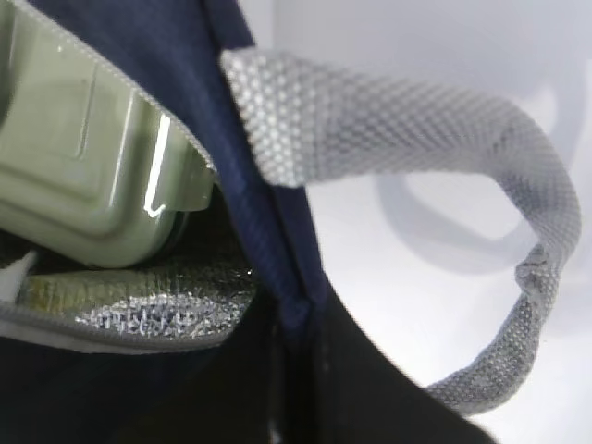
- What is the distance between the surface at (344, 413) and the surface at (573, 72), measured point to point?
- approx 6.8 in
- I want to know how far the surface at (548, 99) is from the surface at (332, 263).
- They're about 4.4 in apart.
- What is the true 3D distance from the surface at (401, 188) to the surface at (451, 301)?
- 2.1 in
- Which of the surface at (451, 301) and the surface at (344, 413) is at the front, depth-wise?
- The surface at (344, 413).
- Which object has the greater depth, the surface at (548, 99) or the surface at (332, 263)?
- The surface at (332, 263), it's more distant.
